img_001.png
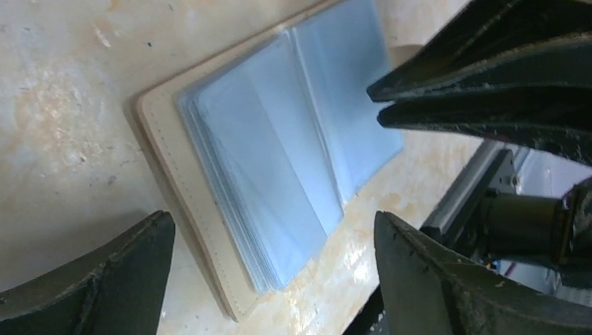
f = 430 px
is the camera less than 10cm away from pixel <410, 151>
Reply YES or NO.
NO

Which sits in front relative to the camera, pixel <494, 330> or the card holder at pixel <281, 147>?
Between pixel <494, 330> and the card holder at pixel <281, 147>, the one more in the foreground is pixel <494, 330>.

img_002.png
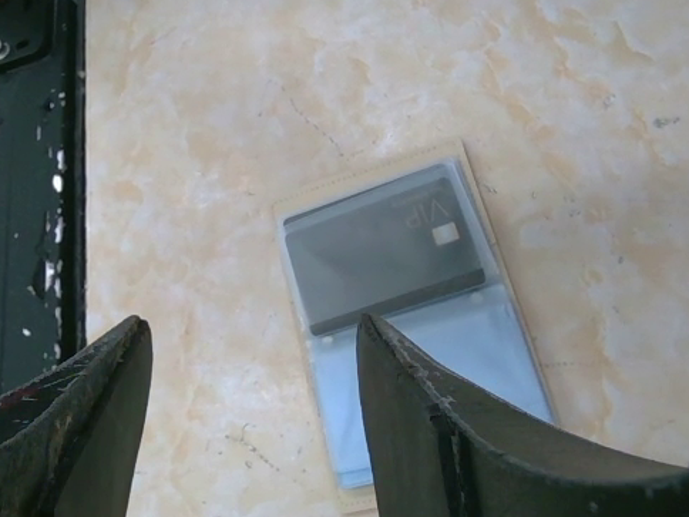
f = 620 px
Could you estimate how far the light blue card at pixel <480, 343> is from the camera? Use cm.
The camera is separated from the light blue card at pixel <480, 343> by 28.1cm.

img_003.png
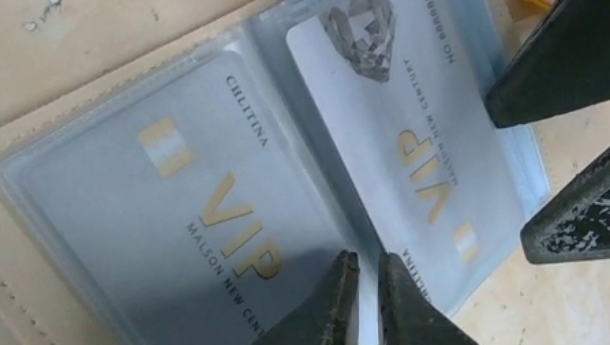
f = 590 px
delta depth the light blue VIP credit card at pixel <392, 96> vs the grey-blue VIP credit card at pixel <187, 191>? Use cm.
The range offset of the light blue VIP credit card at pixel <392, 96> beyond the grey-blue VIP credit card at pixel <187, 191> is 2.4cm.

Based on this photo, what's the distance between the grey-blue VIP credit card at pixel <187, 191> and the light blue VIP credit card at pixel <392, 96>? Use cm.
The straight-line distance between the grey-blue VIP credit card at pixel <187, 191> and the light blue VIP credit card at pixel <392, 96> is 5.9cm.

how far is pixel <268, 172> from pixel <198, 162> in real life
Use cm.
The estimated distance from pixel <268, 172> to pixel <198, 162> is 1.7cm.

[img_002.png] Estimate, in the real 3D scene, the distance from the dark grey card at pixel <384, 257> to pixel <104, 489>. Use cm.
The segment joining the dark grey card at pixel <384, 257> and pixel <104, 489> has a length of 21.0cm.

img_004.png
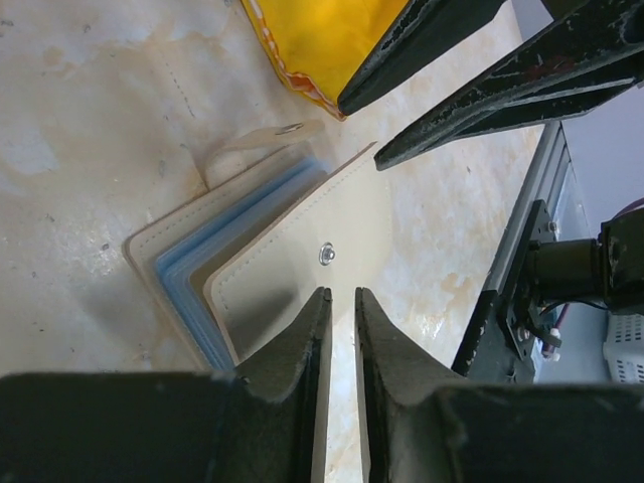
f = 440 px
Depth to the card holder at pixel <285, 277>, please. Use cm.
In this image, the depth of the card holder at pixel <285, 277> is roughly 14.6cm.

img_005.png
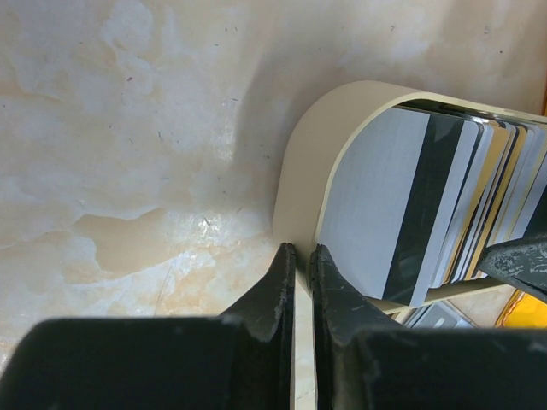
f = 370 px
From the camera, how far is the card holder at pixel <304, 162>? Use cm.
The z-distance from the camera to the card holder at pixel <304, 162> is 13.9cm.

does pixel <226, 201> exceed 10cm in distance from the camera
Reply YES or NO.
YES

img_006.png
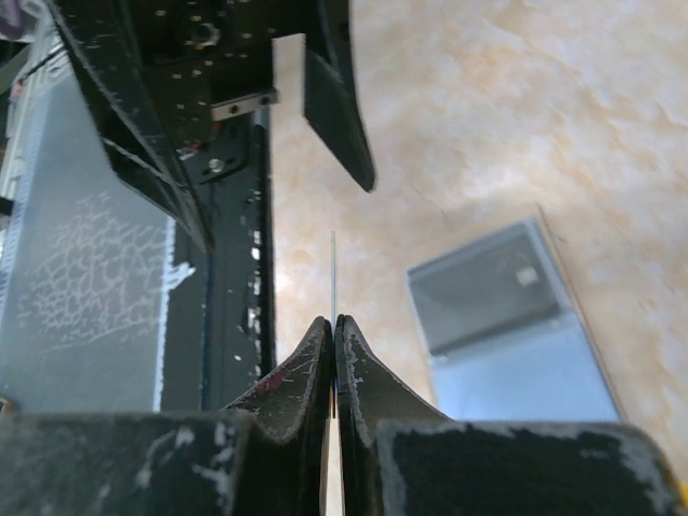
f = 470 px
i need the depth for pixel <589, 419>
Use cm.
Pixel <589, 419> is at a depth of 24.7cm.

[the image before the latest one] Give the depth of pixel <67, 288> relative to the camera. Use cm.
As far as I can tell, pixel <67, 288> is 14.9cm from the camera.

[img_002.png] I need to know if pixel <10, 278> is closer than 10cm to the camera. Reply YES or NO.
NO

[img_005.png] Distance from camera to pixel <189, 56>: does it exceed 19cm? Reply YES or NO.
NO

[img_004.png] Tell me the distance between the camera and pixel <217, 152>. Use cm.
The z-distance from the camera to pixel <217, 152> is 17.6cm.

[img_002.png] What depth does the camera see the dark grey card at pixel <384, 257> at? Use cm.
The dark grey card at pixel <384, 257> lies at roughly 29.9cm from the camera.

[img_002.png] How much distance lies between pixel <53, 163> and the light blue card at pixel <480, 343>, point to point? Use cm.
A string stretched from pixel <53, 163> to the light blue card at pixel <480, 343> would measure 28.0cm.

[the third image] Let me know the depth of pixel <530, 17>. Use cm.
Relative to the camera, pixel <530, 17> sits at a depth of 19.6cm.

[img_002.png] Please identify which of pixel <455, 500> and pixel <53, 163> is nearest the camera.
Weighing pixel <455, 500> against pixel <53, 163> for camera distance, the nearer is pixel <455, 500>.

